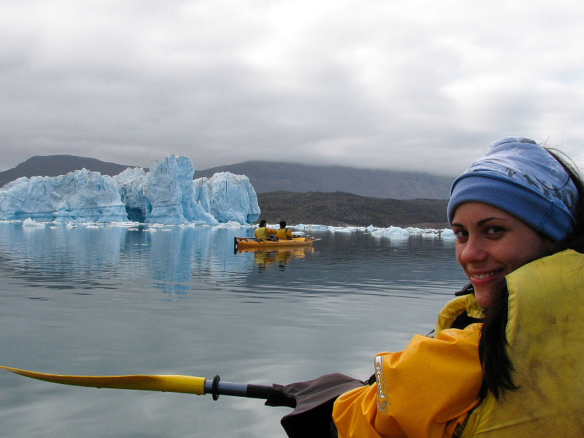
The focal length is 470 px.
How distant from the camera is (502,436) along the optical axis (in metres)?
1.05

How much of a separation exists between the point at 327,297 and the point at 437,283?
112 inches

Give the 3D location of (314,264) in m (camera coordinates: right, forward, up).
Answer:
(0.56, 11.92, -1.14)

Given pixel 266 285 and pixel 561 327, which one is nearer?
pixel 561 327

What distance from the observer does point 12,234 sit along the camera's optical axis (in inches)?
869

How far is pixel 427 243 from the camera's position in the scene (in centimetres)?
2396

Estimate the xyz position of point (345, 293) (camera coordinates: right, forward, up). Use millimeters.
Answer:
(811, 7224, -1128)

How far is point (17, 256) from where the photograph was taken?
11.7 m

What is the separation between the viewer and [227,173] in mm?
44521

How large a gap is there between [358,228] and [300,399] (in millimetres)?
48470

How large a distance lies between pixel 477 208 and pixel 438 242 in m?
26.0

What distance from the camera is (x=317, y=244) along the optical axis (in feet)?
70.4

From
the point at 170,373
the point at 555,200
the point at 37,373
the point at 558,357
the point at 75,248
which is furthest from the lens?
the point at 75,248

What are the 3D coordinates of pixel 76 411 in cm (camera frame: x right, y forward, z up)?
(-122, 266, -110)

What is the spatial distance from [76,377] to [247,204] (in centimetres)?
4175

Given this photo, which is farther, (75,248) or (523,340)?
(75,248)

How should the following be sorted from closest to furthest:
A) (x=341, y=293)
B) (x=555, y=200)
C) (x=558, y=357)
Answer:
(x=558, y=357), (x=555, y=200), (x=341, y=293)

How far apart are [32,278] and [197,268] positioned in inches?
133

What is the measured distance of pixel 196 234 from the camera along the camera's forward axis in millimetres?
27304

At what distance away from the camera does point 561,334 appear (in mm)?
997

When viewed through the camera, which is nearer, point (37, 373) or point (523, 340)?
point (523, 340)

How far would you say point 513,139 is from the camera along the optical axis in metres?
1.39

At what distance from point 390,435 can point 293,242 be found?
621 inches
